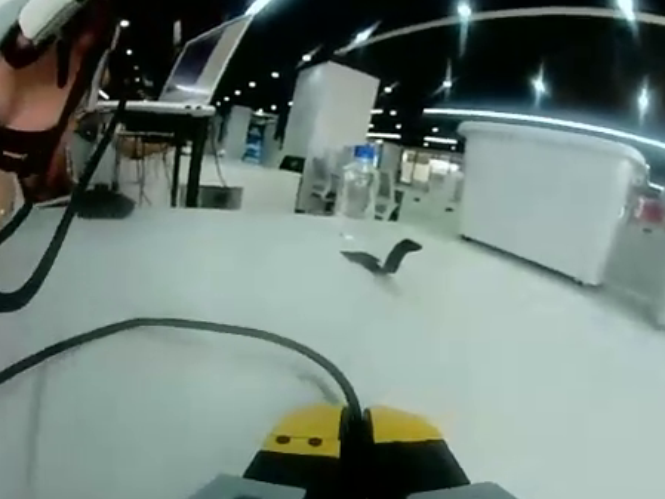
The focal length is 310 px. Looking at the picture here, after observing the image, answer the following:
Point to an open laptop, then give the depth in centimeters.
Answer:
[199, 62], 61.7 centimeters

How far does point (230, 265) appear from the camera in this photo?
279mm

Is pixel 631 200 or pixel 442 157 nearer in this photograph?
pixel 631 200

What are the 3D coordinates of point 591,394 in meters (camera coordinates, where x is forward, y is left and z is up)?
(0.141, -0.172, -0.099)

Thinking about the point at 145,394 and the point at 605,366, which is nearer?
the point at 145,394

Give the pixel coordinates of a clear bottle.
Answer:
[353, 181]

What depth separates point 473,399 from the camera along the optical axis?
0.143 m

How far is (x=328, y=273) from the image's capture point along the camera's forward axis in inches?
12.15

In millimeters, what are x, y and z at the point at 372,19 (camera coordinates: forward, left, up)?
(3082, -402, 2826)

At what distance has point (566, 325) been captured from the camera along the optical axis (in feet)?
0.859

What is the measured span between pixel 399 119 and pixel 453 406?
5519 mm

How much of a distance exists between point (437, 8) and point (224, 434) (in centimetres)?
377.3

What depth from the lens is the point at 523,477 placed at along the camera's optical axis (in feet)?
0.284

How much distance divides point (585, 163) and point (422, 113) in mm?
4982

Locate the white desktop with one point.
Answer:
(514, 359)

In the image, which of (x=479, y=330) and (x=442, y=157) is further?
(x=442, y=157)

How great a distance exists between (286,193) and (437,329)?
76.62 inches

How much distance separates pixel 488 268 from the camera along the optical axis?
1.474 feet

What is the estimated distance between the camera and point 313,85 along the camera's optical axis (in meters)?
4.607

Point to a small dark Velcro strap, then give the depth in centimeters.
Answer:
(396, 255), 31.0 centimeters

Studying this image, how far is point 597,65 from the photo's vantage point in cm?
207.5

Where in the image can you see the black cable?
[144, 325]
